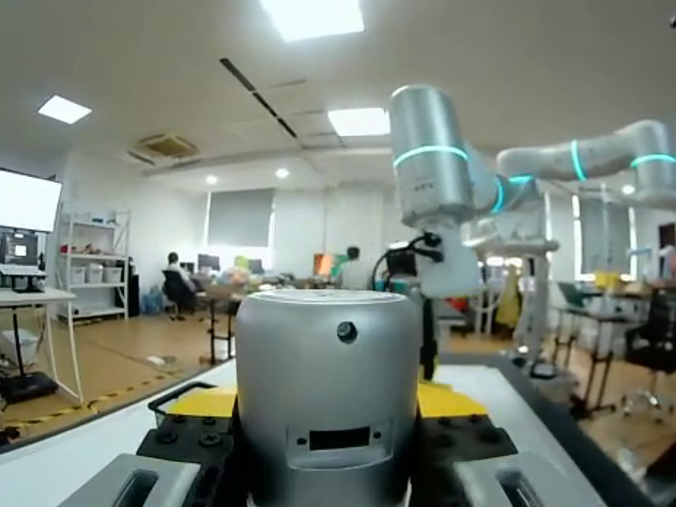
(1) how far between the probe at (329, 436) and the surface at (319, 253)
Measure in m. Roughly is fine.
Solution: 4.84 metres.
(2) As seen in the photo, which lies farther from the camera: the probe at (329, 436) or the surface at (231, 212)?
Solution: The surface at (231, 212).
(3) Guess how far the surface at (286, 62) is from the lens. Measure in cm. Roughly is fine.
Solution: 220 centimetres.
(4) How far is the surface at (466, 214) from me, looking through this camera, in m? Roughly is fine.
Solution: 0.35 metres.
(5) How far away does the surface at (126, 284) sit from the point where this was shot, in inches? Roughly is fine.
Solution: 157 inches.
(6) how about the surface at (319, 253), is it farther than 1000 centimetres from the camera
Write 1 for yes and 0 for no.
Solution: 0
